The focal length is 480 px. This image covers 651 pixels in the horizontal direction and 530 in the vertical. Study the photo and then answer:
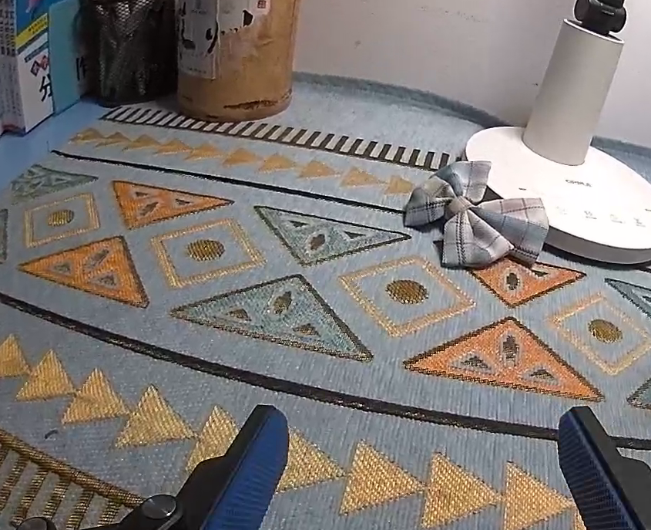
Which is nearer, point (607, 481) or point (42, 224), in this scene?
point (607, 481)

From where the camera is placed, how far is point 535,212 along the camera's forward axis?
9.36 inches

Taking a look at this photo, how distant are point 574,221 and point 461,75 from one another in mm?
187

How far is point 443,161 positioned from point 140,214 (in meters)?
0.202

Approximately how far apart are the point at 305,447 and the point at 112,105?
352 millimetres

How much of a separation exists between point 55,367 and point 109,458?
51 millimetres

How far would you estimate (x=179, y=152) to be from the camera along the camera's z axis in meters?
0.308

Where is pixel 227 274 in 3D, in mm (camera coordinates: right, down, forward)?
(-46, 4, 218)

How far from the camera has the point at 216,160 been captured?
30.2 cm

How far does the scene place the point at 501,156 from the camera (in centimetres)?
30.0

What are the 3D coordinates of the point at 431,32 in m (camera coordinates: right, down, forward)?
(0.080, -0.194, 0.352)

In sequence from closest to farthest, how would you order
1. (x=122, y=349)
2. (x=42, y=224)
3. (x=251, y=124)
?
(x=122, y=349)
(x=42, y=224)
(x=251, y=124)

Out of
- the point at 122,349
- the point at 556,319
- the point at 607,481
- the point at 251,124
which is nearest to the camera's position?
the point at 607,481

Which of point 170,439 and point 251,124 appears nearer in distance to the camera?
point 170,439

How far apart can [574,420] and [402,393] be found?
8.2cm

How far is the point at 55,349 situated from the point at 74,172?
156 mm

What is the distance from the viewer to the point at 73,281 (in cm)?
20.8

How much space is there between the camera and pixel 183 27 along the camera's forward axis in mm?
314

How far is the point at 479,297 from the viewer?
0.704ft

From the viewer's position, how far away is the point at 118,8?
0.330 meters

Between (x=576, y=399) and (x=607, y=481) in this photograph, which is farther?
(x=576, y=399)

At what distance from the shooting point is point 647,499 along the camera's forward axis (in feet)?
0.209

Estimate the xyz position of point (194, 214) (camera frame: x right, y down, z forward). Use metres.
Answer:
(-0.073, -0.028, 0.254)
